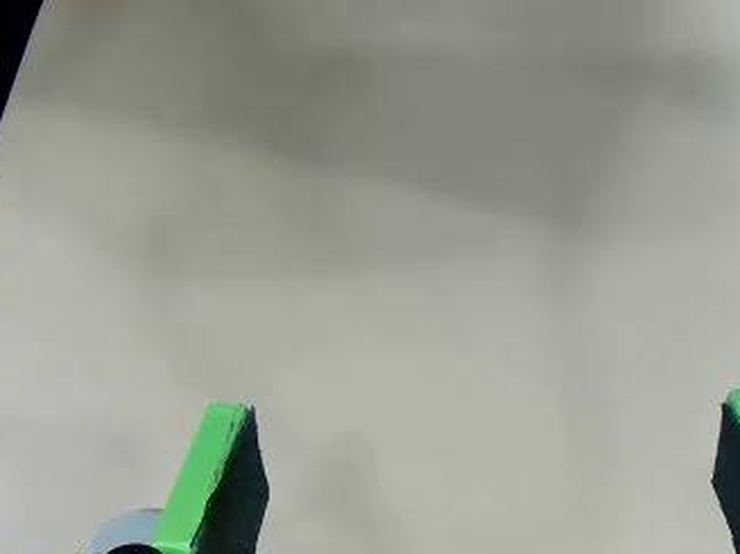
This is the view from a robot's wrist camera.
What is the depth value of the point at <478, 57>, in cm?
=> 38.1 centimetres
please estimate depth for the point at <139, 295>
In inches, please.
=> 14.3 inches
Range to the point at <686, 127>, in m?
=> 0.359 metres
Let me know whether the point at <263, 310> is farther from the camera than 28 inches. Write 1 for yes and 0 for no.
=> 0
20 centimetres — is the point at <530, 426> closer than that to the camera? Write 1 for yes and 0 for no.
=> 0
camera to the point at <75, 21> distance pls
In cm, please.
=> 41.4 centimetres
